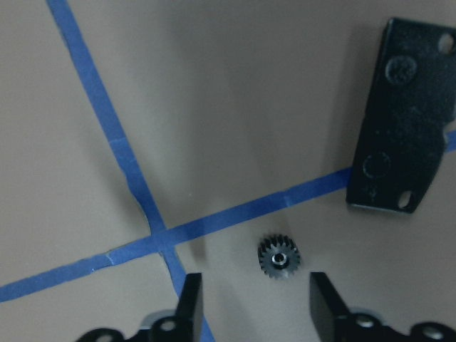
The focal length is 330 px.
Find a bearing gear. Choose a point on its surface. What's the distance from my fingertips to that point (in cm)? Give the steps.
Where the fingertips would meet: at (255, 290), depth ≈ 16.0 cm
Bearing gear: at (279, 258), depth ≈ 17.5 cm
Ahead = object depth - fingertip depth = 17.5 - 16.0 = 1.5 cm
Right of the fingertips ≈ 1.4 cm
Down from the fingertips ≈ -1.2 cm
Straight-line distance = √(ahead² + right² + down²) = √(1.5² + 1.4² + (-1.2)²) = 2.4 cm
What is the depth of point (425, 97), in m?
0.15
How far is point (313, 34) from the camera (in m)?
0.16
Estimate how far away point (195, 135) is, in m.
0.17
